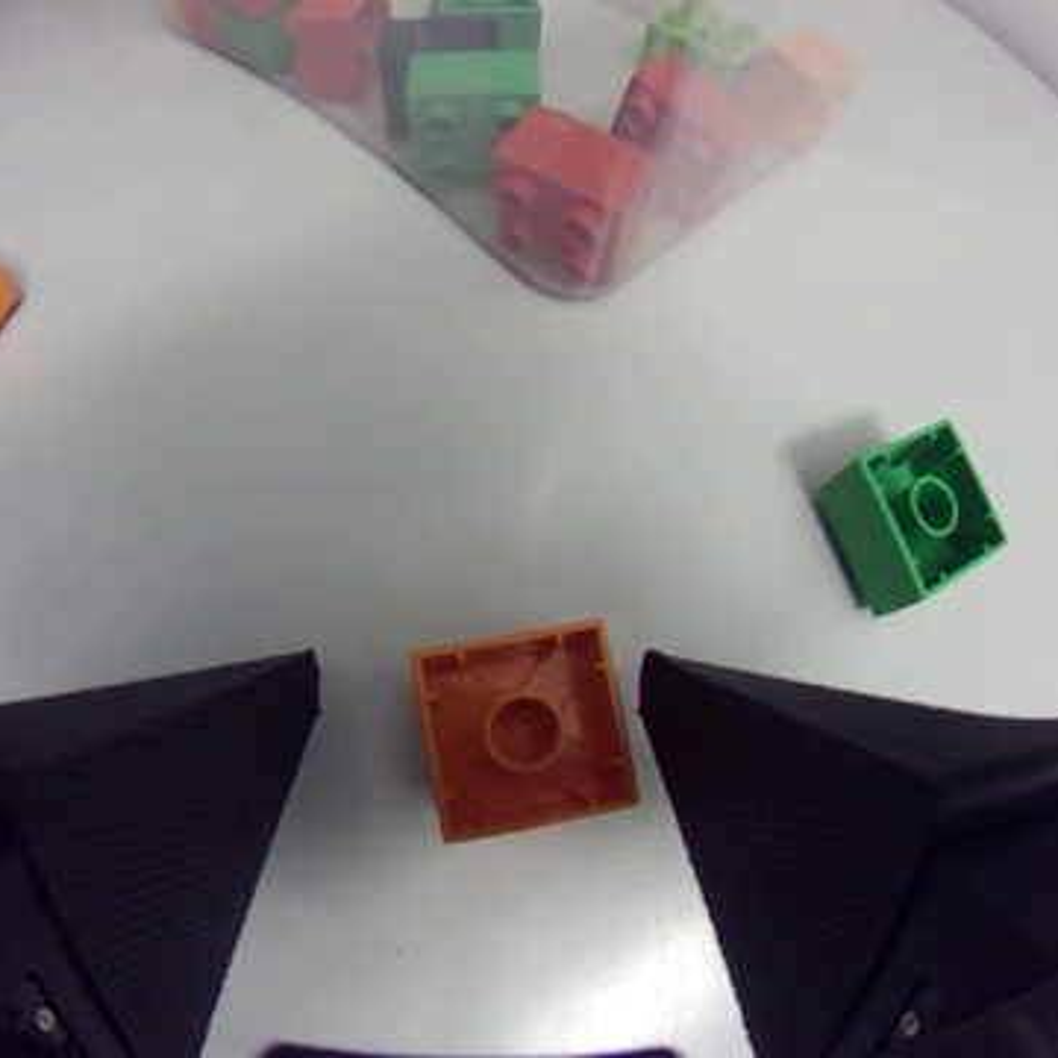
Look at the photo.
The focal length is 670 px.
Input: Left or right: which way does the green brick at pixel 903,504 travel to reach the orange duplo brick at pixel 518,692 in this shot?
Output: left
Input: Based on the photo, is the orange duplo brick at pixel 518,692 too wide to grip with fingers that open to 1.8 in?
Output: no
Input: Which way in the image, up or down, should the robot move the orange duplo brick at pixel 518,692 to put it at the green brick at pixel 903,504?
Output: up
